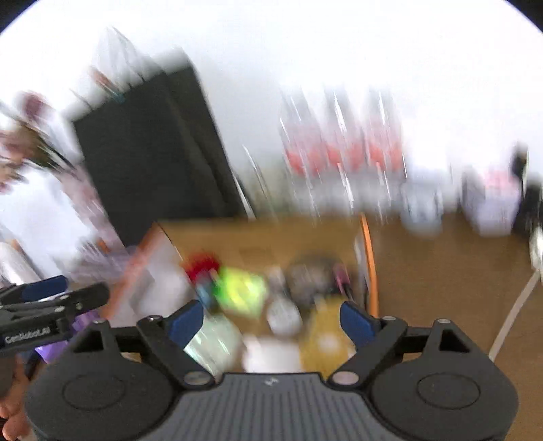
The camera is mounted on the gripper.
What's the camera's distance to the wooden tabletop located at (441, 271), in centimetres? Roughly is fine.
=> 30 centimetres.
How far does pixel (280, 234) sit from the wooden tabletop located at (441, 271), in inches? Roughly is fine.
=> 9 inches.
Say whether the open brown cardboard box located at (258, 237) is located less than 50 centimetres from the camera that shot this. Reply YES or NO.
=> YES.
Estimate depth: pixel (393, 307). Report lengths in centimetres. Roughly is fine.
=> 28 centimetres.
